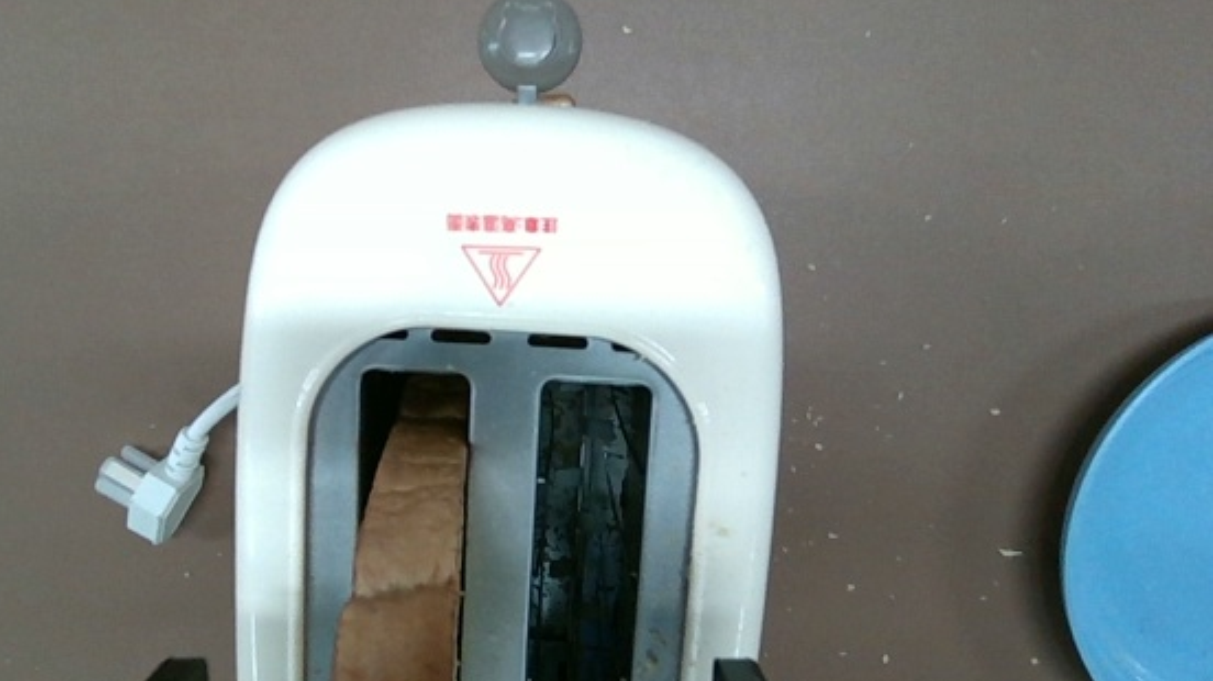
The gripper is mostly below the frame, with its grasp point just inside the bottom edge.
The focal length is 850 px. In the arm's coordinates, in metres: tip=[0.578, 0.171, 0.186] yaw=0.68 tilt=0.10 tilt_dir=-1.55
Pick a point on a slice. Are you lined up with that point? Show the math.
Slice: pixel (403, 633)
Where the gripper would land: (463, 676)
Error right in the image ≈ -0.007 m
Error up in the image ≈ 0.022 m
Image right, in the arm's axes = (cos(yaw), sin(yaw)) = (cos(0.68), sin(0.68)) = (0.778, 0.629)
Image up, in the arm's axes = (-sin(yaw), cos(yaw)) = (-0.629, 0.778)
Move = error right × image right + error up × image up = -0.007 × (0.778, 0.629) + 0.022 × (-0.629, 0.778) = (-0.019, 0.013) m
New position = tip + move = (0.578, 0.171) + (-0.019, 0.013) = (0.559, 0.184) m
Length of the move = √((-0.019)² + 0.013²) = 0.023 m
Lined up (within 0.02 m)? 0.023 ≥ 0.02, so no
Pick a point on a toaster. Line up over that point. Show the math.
Toaster: pixel (510, 324)
Where the gripper would land: (463, 676)
Error right in the image ≈ 0.008 m
Error up in the image ≈ 0.064 m
Image right, in the arm's axes = (cos(yaw), sin(yaw)) = (cos(0.68), sin(0.68)) = (0.778, 0.629)
Image up, in the arm's axes = (-sin(yaw), cos(yaw)) = (-0.629, 0.778)
Move = error right × image right + error up × image up = 0.008 × (0.778, 0.629) + 0.064 × (-0.629, 0.778) = (-0.034, 0.055) m
New position = tip + move = (0.578, 0.171) + (-0.034, 0.055) = (0.544, 0.226) m
Length of the move = √((-0.034)² + 0.055²) = 0.065 m
Lined up already (within 0.02 m)? 0.065 ≥ 0.02, so no
